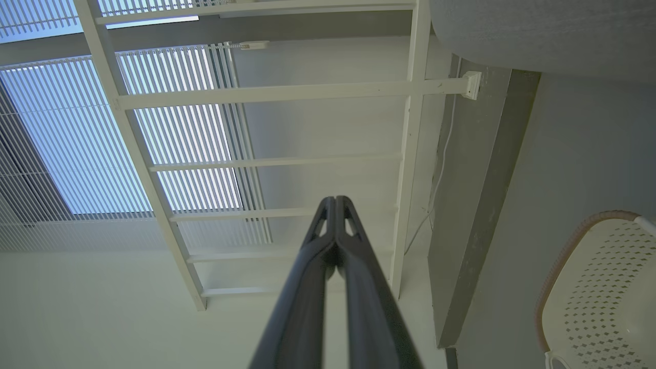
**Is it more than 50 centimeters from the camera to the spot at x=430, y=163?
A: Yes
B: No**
A

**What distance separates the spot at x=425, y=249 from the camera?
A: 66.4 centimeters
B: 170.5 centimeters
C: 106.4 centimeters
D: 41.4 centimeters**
C

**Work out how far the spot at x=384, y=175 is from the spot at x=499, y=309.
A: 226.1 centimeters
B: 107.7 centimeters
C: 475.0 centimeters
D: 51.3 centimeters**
D

